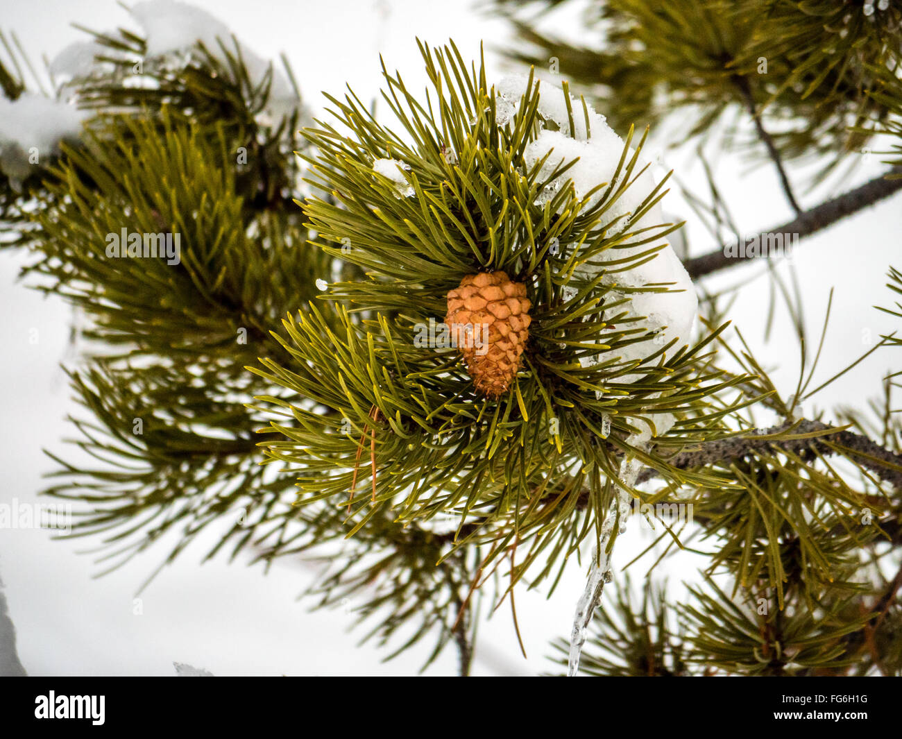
Q1. Need to know how long the pine cone @ (x=490, y=327) is before moving on. (in cm) A rough figure will do. Leave out the unit.
A1. 4

Q2. Jaw opening for the pine cone @ (x=490, y=327)? (in cm) A rough figure will do. Leave out the unit.
A2. 3

Q3. How far from the camera would you say the pine cone @ (x=490, y=327) is? (in cm) A rough figure will do. Leave out the unit.
A3. 30

